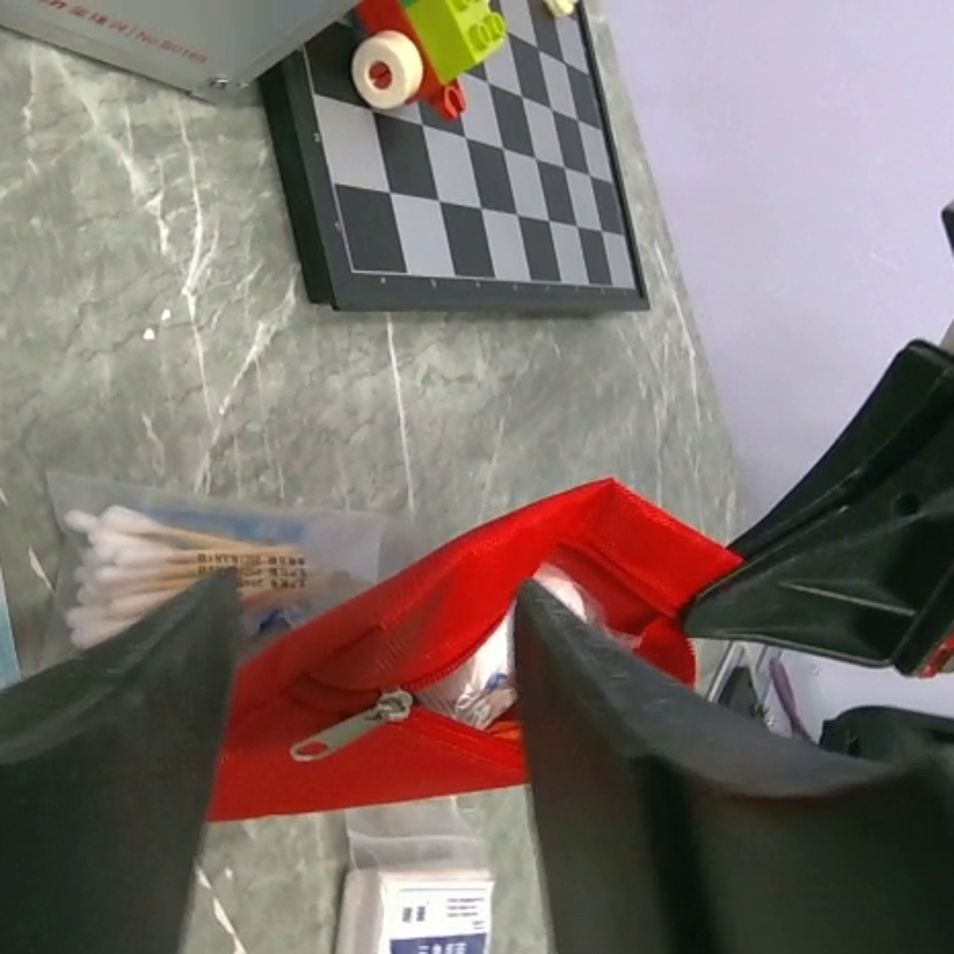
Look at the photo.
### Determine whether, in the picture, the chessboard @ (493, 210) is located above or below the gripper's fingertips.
Above

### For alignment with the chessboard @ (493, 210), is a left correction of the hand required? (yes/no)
No

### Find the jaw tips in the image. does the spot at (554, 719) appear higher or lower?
Lower

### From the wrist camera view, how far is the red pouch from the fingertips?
Around 0.063 metres

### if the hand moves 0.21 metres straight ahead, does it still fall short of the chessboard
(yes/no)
Yes

